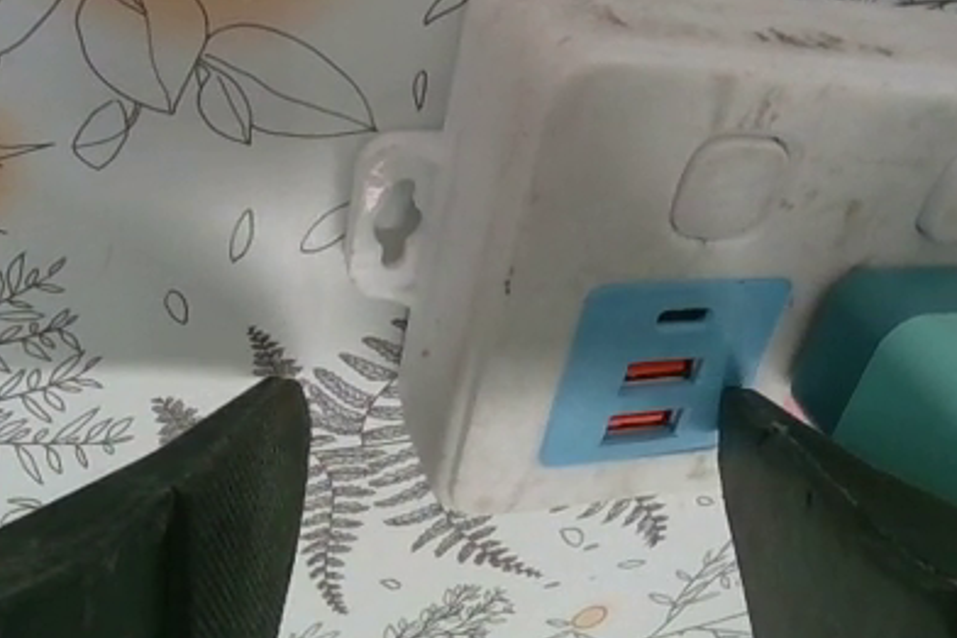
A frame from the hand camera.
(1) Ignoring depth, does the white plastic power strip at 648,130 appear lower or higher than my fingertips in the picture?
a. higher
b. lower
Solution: a
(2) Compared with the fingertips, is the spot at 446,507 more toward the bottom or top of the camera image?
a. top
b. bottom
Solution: b
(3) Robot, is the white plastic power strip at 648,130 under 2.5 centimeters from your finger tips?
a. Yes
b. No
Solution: b
